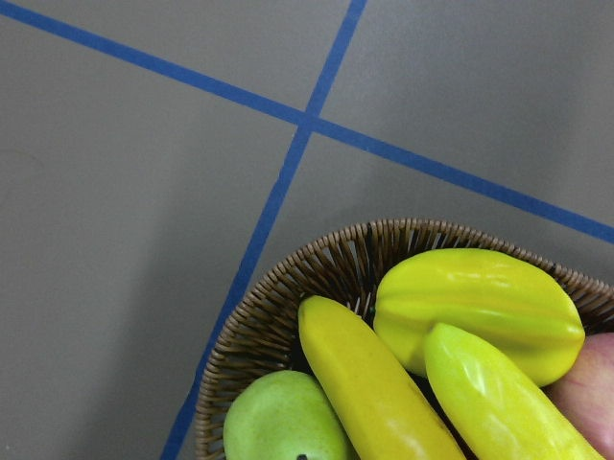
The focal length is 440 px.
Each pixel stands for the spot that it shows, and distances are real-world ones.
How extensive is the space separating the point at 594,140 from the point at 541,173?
4.1cm

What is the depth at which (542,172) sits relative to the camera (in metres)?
0.286

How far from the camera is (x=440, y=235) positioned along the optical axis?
0.814 feet

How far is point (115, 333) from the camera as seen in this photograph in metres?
0.287

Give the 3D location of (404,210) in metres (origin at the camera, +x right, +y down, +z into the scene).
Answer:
(0.063, -0.012, 0.287)

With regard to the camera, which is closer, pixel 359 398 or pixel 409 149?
pixel 359 398

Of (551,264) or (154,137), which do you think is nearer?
(551,264)

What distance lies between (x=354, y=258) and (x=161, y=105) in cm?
16.4

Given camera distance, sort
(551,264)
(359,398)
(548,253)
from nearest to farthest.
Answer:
(359,398) < (551,264) < (548,253)

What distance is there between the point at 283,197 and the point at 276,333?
8.6 cm

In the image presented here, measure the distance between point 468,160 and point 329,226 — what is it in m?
0.100

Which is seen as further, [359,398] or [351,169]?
[351,169]

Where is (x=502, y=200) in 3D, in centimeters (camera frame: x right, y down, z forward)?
(12.6, -1.8, 28.5)

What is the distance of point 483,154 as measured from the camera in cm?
28.8

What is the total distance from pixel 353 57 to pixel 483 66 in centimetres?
8.6

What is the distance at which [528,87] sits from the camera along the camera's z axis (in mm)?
290

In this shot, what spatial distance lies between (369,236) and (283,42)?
0.479ft

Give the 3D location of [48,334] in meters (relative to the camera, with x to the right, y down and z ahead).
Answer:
(-0.169, 0.070, 0.288)

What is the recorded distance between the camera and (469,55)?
0.292 m

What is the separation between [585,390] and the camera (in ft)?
0.687

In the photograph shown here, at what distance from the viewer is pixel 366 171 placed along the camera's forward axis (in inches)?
11.38

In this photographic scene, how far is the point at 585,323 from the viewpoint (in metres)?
0.251

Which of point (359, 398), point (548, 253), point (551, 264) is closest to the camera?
point (359, 398)
